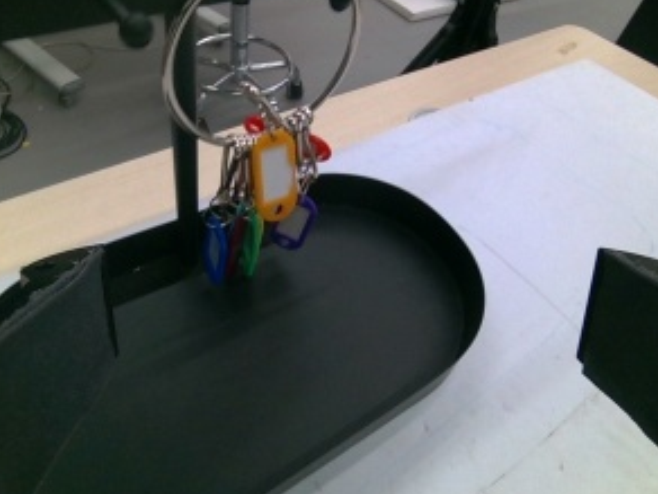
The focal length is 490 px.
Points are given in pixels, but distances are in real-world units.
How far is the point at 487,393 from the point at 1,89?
163.7 centimetres

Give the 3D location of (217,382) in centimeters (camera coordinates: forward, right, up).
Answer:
(25.8, -6.0, -7.2)

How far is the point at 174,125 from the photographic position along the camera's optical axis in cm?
21.5

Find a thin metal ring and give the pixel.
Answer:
(262, 55)

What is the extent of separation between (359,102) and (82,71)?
1.393 meters

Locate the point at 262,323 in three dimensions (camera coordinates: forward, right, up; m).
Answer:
(0.284, -0.039, -0.045)

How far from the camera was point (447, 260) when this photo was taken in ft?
1.079

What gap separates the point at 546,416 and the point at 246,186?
8.08 inches

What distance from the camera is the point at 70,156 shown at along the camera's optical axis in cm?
126.9

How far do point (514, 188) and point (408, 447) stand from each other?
0.233m

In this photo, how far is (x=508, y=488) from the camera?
0.249 meters

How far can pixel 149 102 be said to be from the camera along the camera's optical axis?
1.458m

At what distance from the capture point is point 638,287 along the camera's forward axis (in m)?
0.085

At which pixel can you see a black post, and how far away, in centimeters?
(183,181), 24.5 centimeters

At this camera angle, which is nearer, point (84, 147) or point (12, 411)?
point (12, 411)

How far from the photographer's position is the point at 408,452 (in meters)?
0.252

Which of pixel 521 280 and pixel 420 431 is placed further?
pixel 521 280

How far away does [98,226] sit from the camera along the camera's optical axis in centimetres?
33.3

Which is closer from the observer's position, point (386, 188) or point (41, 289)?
point (41, 289)
